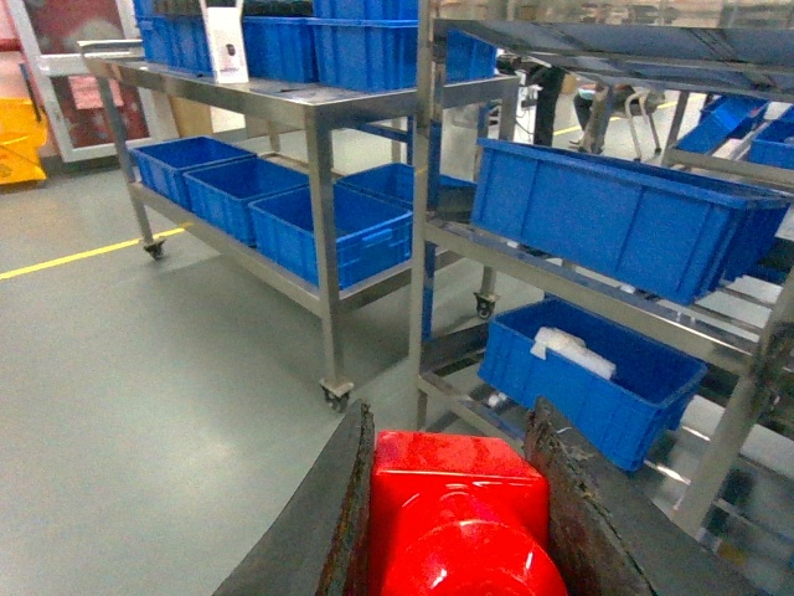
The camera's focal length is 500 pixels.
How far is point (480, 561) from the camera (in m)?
0.068
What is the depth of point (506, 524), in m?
0.074
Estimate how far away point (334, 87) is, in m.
1.427
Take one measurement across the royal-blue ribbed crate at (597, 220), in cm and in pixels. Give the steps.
Real span ~ 57.0 cm
Endpoints: (477, 196), (764, 254)
Span in pixels = sqrt((764 - 477)**2 + (254 - 196)**2) = 293 px
